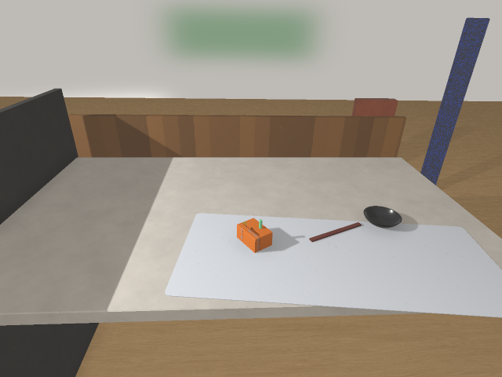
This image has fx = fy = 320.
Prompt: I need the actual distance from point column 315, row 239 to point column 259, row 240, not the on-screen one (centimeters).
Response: 13.5 cm

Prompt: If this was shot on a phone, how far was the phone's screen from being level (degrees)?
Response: 62 degrees

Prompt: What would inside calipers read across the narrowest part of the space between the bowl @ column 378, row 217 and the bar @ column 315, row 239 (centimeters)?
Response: 1.8 cm

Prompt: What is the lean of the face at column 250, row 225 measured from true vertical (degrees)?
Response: 86 degrees

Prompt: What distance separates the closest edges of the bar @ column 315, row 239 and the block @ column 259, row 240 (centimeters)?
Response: 8.7 cm

